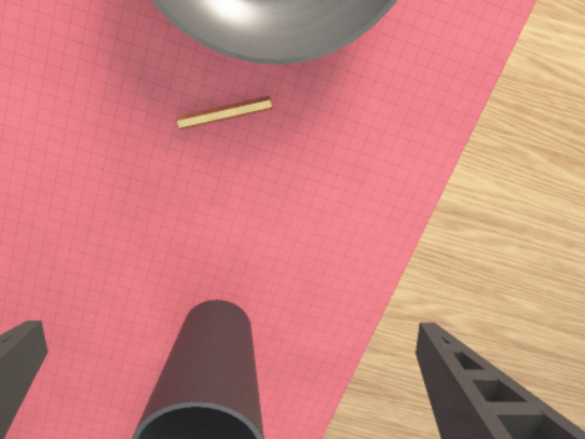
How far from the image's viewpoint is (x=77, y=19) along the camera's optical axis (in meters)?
0.281

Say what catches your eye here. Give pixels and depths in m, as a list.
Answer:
- cup (203,434): 0.319 m

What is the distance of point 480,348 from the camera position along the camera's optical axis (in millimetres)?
1541

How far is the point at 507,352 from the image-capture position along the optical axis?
155.2cm

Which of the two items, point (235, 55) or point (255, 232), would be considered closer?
point (235, 55)

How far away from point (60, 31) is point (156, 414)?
230mm

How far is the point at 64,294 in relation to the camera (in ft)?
1.166

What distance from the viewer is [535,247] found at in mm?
1407

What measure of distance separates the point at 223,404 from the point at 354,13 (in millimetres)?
227

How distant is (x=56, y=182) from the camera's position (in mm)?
321

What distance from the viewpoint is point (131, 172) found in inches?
12.63

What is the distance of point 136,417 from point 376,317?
0.216m

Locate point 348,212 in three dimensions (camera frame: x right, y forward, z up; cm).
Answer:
(4.0, 34.1, 0.5)

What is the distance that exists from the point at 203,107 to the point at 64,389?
0.259 meters

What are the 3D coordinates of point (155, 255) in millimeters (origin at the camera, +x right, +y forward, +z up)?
(-100, 346, -25)

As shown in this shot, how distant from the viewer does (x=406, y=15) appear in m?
0.291
